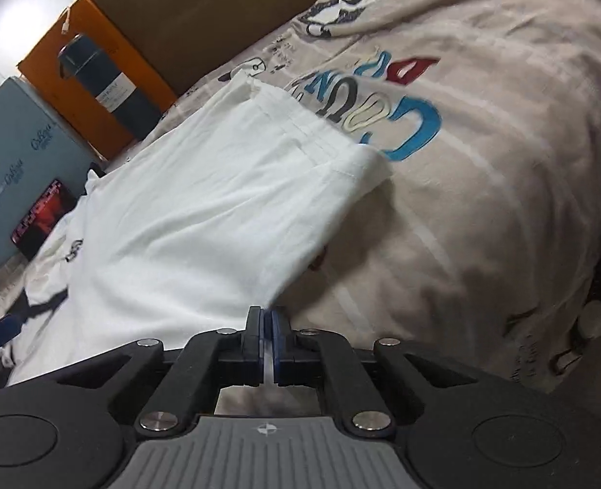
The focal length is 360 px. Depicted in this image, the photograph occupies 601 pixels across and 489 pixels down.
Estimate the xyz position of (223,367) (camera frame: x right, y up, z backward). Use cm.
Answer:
(-1.9, -3.1, -8.7)

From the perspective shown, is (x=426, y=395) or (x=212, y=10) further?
(x=212, y=10)

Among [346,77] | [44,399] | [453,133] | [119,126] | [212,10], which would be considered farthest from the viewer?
[119,126]

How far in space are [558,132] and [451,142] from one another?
0.059 metres

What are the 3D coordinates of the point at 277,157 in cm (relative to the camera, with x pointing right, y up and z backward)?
(-1.6, 6.2, -25.5)

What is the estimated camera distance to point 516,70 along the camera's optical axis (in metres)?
0.162

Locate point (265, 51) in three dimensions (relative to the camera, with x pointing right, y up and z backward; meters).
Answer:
(-0.041, 0.251, -0.424)

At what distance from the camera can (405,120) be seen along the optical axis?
0.203 meters

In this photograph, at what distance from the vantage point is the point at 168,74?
0.580m

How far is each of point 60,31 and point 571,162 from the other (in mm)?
716

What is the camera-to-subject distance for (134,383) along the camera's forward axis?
69 millimetres

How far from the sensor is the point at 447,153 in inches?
6.76

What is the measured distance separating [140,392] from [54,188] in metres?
0.634

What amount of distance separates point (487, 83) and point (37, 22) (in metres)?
4.265

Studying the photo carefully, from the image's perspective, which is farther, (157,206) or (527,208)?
(157,206)

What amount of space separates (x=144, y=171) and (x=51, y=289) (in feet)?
0.603

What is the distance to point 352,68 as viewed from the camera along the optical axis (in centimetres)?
28.2

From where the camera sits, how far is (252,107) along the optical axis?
334 mm

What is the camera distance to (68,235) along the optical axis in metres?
0.419

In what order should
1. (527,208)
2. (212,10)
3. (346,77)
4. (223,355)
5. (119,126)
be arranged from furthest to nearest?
(119,126), (212,10), (346,77), (527,208), (223,355)

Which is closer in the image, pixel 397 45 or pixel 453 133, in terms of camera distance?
pixel 453 133

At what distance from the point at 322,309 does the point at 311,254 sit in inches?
1.09

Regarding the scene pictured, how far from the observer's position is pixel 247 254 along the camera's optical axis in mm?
177
